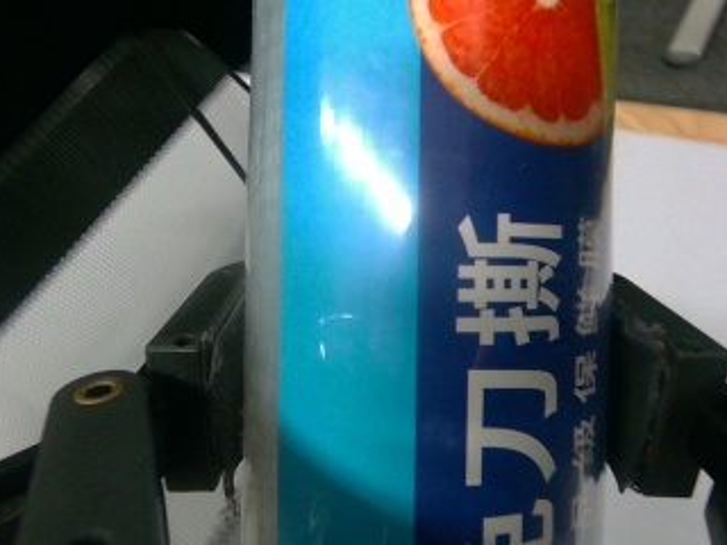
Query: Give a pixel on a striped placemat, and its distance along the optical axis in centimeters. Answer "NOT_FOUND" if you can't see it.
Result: NOT_FOUND
